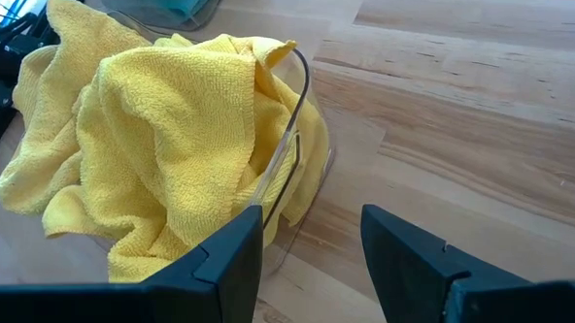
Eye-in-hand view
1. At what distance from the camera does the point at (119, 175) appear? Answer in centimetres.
20.7 cm.
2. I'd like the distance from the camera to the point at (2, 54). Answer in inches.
19.5 in.
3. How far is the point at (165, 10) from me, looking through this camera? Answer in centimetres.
40.3 cm.
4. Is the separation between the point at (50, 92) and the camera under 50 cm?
Yep.
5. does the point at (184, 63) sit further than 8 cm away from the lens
Yep.
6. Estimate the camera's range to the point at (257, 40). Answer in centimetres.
20.2 cm.
